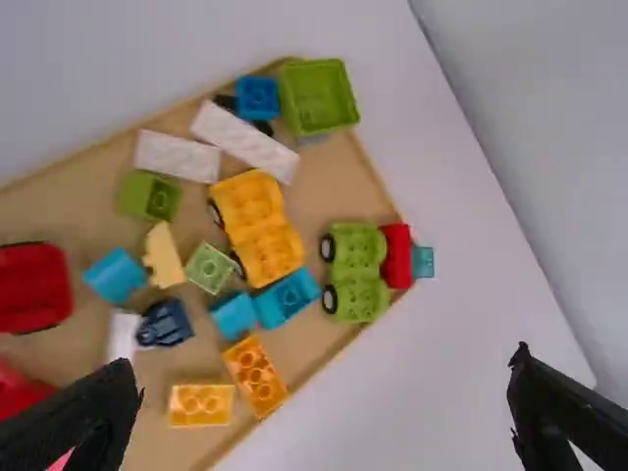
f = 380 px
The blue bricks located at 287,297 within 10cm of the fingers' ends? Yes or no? No
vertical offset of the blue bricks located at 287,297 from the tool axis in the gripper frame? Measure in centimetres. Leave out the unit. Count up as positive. -12.5
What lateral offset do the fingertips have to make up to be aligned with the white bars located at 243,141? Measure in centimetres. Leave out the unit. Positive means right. -7.1
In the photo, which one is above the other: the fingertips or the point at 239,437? The fingertips
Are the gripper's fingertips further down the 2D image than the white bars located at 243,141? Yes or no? Yes
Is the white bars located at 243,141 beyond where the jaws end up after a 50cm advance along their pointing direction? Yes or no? No
